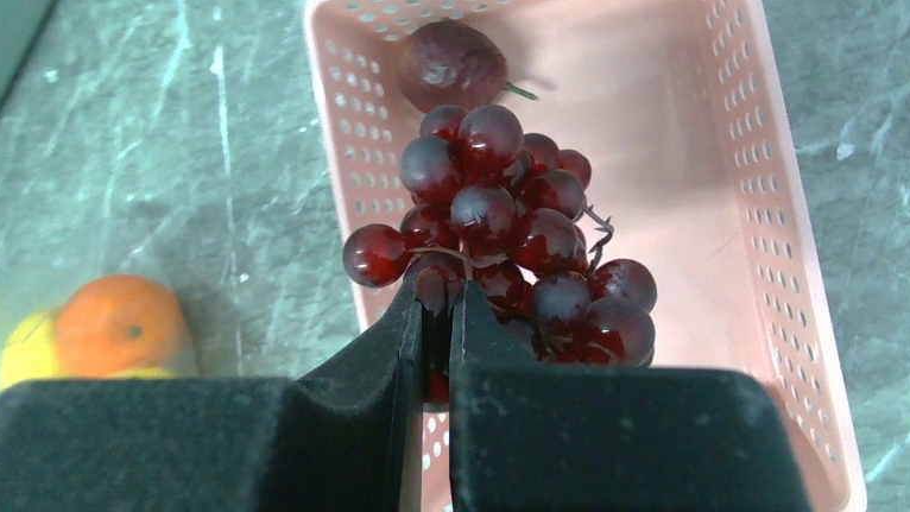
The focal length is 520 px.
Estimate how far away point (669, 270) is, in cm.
30.0
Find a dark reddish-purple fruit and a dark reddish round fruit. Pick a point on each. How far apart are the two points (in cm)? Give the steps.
Dark reddish-purple fruit: at (554, 190), depth ~ 16.4 cm
Dark reddish round fruit: at (375, 256), depth ~ 15.5 cm
Offset across the image ~ 5.9 cm
Depth offset = 16.4 - 15.5 = 0.9 cm
Straight-line distance = sqrt(offset across the image**2 + depth offset**2) = sqrt(5.9**2 + 0.9**2) = 6.0 cm
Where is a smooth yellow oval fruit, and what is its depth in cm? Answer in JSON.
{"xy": [30, 362], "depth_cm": 35.3}
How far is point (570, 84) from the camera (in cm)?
31.2
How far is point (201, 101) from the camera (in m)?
0.40
